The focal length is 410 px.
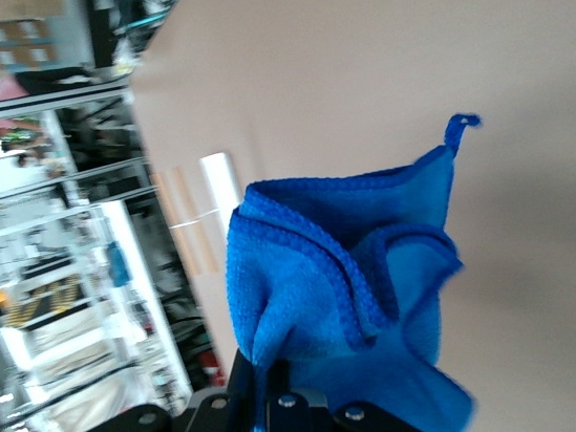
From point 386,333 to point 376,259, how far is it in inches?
1.16

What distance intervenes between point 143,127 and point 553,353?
1.261 meters

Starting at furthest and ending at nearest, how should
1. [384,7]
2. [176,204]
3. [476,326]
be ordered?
1. [176,204]
2. [476,326]
3. [384,7]

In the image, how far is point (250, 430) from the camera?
131mm

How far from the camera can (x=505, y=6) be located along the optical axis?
33.2cm

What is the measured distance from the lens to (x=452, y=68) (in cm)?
38.7

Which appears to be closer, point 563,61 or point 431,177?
point 431,177

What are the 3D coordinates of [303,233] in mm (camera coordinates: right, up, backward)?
(5, -5, -121)

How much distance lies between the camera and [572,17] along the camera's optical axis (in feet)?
0.978

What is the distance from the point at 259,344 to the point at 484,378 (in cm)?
44.8

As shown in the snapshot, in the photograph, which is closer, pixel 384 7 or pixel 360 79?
pixel 384 7

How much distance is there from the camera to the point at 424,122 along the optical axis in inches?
17.05

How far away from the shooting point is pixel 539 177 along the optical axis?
0.353 m

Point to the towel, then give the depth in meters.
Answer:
(350, 294), 0.123 meters

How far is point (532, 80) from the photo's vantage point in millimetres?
333

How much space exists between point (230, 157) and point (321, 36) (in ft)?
1.275

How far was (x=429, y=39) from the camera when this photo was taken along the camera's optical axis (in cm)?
39.7

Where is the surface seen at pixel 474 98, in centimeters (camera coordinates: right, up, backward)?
(17.5, 11.0, -37.8)

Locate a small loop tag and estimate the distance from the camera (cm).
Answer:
(462,125), 21.4 cm
